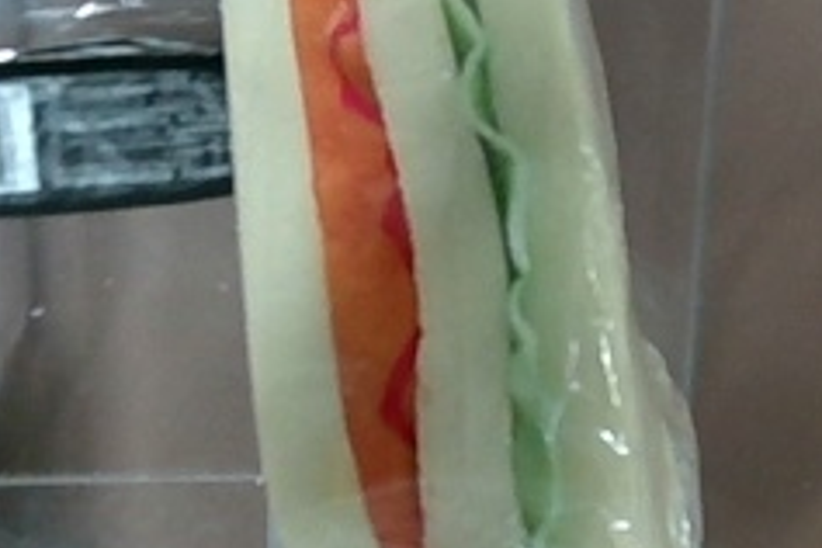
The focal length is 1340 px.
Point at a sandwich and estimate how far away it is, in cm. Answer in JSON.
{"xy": [442, 286], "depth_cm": 17.5}
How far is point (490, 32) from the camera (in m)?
0.19
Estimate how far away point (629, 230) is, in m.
0.41
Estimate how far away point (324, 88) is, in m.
0.19
